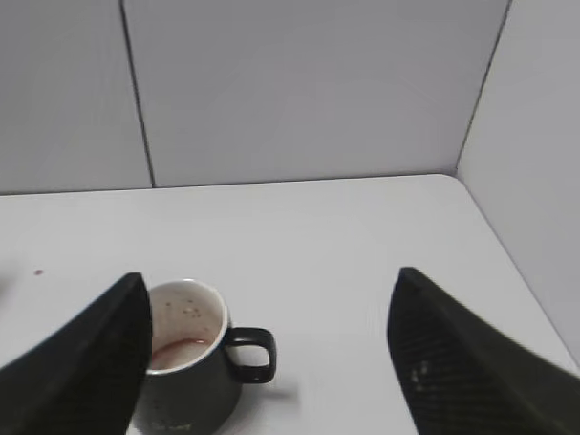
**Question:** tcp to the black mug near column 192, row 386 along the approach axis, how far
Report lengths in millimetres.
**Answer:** 132 millimetres

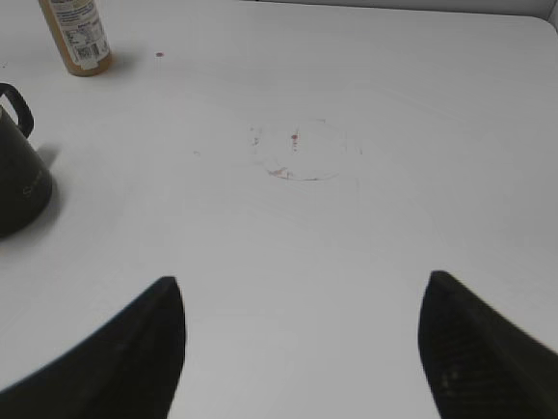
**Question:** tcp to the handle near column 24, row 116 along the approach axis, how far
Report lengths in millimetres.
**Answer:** 333 millimetres

